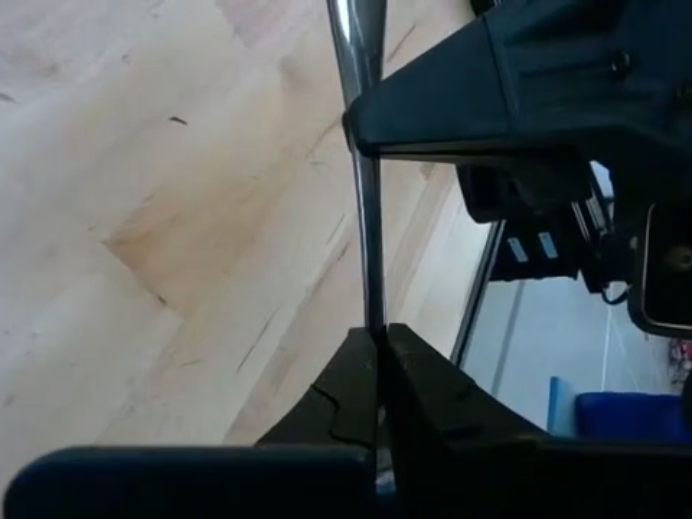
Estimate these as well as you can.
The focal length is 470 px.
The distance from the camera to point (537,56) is 10.6 cm.
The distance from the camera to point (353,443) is 5.8 cm.
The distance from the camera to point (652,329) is 15.3 cm.
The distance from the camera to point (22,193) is 14.6 cm.
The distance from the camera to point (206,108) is 20.6 cm.
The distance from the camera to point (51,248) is 15.0 cm.
